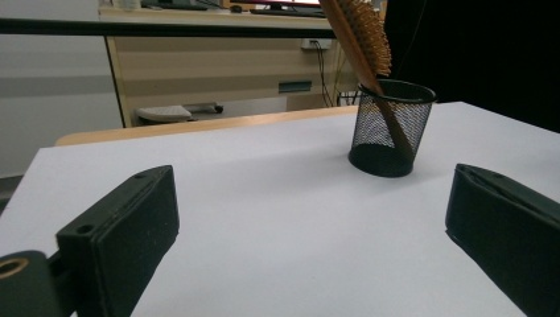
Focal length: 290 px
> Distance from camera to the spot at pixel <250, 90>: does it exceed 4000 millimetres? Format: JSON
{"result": false}
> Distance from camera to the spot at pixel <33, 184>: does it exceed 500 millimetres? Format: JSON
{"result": false}
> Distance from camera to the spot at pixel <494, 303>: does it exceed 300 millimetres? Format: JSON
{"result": false}
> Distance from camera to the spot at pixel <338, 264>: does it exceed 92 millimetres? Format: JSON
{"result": true}
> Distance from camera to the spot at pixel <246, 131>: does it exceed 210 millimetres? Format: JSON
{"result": true}
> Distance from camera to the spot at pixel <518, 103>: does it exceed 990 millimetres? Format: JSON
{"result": true}
